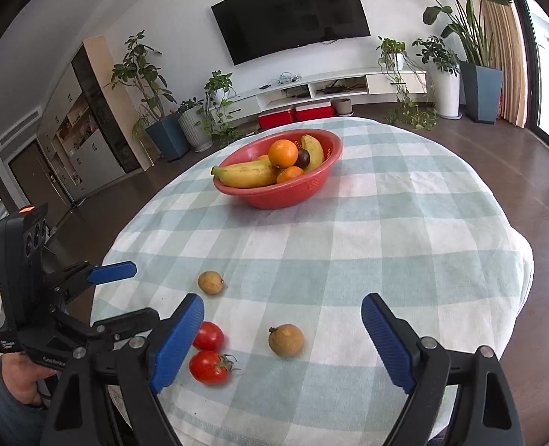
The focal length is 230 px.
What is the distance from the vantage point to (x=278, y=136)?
395 mm

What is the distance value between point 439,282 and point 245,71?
245.4 cm

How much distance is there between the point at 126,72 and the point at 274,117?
1.673 m

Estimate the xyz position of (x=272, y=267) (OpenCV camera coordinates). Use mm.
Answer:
(-3, 48, 243)

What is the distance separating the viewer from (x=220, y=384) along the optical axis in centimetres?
15.6

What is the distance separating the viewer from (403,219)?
23.0cm

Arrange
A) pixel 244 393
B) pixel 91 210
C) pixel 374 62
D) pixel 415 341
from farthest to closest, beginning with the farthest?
pixel 91 210 > pixel 374 62 > pixel 244 393 > pixel 415 341

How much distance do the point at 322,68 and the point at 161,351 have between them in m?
2.375

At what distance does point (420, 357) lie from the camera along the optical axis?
0.060 m

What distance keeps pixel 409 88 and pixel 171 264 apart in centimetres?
201.1

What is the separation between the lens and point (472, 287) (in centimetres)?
14.2

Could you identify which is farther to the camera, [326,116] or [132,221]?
[326,116]

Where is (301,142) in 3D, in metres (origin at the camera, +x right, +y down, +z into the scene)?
(0.044, -0.134, 0.360)

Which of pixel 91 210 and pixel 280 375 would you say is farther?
pixel 91 210

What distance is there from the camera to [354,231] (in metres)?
0.242

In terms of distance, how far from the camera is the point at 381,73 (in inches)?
54.83

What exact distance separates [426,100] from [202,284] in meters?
2.335

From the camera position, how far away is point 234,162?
376 mm

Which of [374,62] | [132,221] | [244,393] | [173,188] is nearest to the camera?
[244,393]

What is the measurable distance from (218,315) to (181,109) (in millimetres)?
2423

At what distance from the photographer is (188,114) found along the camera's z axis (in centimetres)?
205.5

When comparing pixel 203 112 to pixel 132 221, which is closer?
pixel 132 221

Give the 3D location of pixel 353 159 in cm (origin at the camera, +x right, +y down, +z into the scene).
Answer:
(13.3, -10.9, 36.1)
